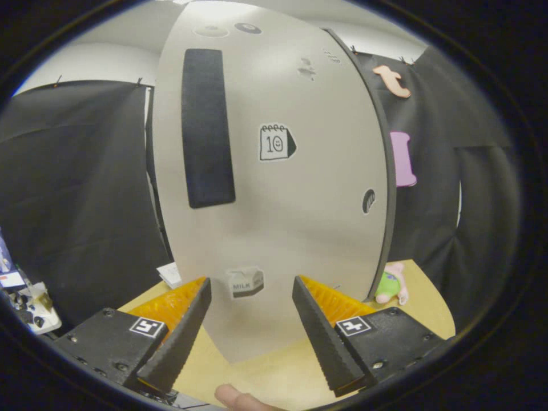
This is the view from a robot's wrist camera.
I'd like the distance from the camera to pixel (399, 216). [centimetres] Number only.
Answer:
77.4
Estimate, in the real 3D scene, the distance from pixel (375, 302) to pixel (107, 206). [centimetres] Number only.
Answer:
127.8
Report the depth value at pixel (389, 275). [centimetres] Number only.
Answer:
47.2
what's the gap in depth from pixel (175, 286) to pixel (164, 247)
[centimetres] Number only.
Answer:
52.3
